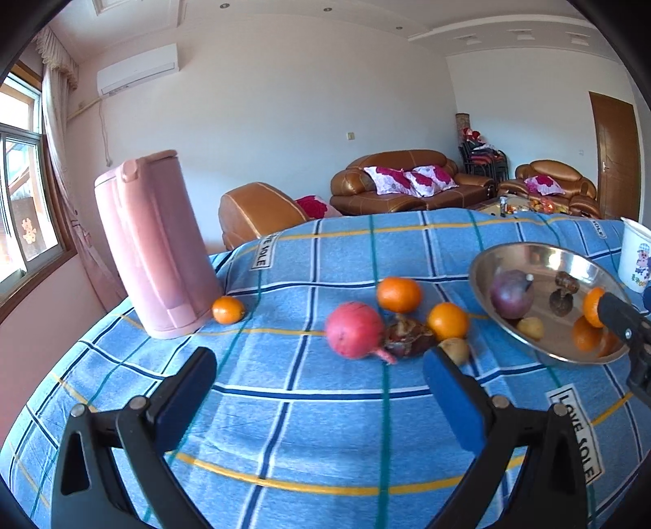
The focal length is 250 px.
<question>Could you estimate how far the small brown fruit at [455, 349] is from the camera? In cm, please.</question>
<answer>17.3</answer>
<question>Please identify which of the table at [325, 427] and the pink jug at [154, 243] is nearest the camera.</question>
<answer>table</answer>
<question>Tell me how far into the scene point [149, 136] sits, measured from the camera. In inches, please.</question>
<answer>62.0</answer>
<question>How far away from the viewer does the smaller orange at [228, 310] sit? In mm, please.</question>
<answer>285</answer>
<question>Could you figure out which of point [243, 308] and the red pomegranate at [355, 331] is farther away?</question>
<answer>point [243, 308]</answer>
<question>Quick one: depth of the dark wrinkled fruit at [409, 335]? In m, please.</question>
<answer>0.195</answer>
